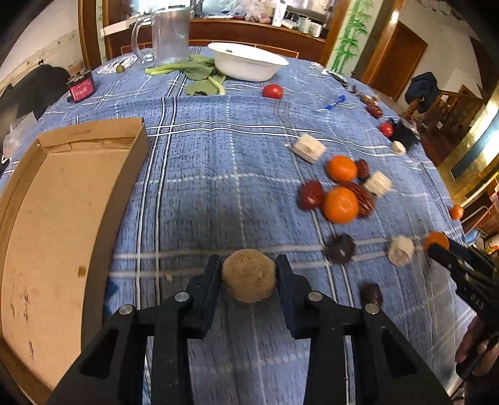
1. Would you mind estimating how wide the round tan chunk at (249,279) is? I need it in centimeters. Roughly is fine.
3 centimeters.
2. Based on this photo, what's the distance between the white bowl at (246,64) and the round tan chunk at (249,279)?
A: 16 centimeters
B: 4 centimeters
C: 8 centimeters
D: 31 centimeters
D
